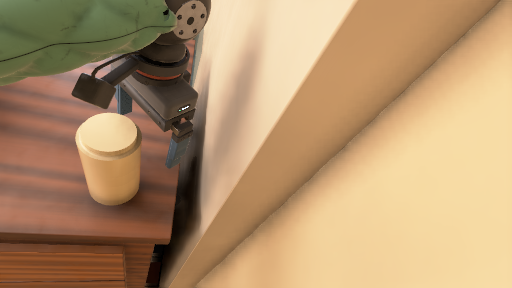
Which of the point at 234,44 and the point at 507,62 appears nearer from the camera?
the point at 507,62

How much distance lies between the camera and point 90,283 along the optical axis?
0.619 meters

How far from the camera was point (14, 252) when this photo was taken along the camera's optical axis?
0.394 m

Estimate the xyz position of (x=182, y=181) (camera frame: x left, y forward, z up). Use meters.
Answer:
(0.277, 0.956, -0.141)

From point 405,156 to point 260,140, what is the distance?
11.7 centimetres

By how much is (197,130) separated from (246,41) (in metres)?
0.447

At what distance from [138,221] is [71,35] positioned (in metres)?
0.299

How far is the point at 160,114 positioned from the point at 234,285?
35.3cm

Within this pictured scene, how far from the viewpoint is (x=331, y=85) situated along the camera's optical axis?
18.2 centimetres

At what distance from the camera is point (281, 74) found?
214 mm

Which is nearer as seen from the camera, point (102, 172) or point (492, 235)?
point (492, 235)

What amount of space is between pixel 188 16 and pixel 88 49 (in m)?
0.087

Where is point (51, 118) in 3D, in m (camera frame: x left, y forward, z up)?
(0.353, 0.439, 0.044)

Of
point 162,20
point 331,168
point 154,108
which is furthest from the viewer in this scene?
point 154,108

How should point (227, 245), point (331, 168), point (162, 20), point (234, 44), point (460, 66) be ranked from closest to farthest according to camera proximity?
point (460, 66) < point (162, 20) < point (331, 168) < point (234, 44) < point (227, 245)

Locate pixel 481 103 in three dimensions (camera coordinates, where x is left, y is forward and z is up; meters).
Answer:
(-0.127, 0.143, 0.023)

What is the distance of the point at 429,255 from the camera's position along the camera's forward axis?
0.156 meters

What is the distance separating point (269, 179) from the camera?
28.6 centimetres

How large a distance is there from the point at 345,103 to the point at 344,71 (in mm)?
32

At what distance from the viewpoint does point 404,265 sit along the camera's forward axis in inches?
6.67

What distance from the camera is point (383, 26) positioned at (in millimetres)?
148

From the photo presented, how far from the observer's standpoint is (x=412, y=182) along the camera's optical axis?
174mm

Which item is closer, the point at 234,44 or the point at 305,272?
the point at 305,272
